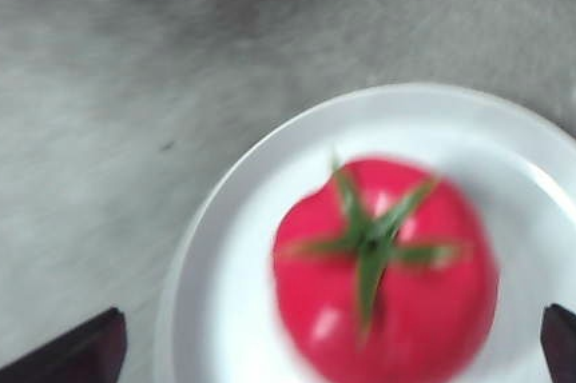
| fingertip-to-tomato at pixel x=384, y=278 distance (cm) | 5.9 |
